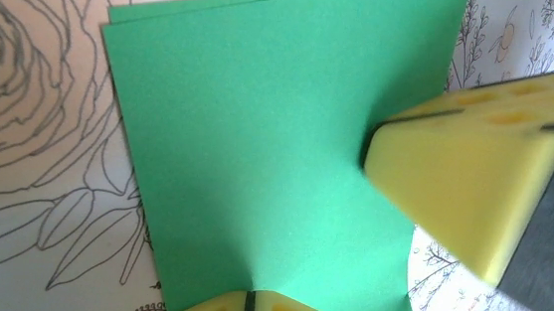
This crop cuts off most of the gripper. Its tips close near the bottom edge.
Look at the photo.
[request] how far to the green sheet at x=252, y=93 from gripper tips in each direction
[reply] right 0.1 centimeters, up 5.3 centimeters and forward 0.2 centimeters
